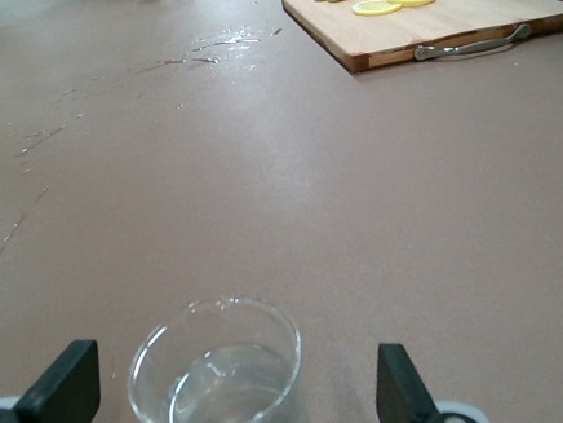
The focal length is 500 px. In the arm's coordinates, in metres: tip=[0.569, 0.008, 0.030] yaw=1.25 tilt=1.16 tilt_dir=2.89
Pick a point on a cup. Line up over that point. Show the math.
Cup: pixel (216, 371)
Where the gripper would land: (260, 415)
Offset right in the picture ≈ -0.019 m
Offset up in the picture ≈ 0.021 m
Picture right, in the arm's axes = (cos(yaw), sin(yaw)) = (cos(1.25), sin(1.25)) = (0.315, 0.949)
Picture up, in the arm's axes = (-sin(yaw), cos(yaw)) = (-0.949, 0.315)
Move = offset right × picture right + offset up × picture up = -0.019 × (0.315, 0.949) + 0.021 × (-0.949, 0.315) = (-0.026, -0.011) m
New position = tip + move = (0.569, 0.008) + (-0.026, -0.011) = (0.543, -0.003) m
Distance to move = √((-0.026)² + (-0.011)²) = 0.028 m
Lined up before moving (within 0.02 m)? 0.028 ≥ 0.02, so no
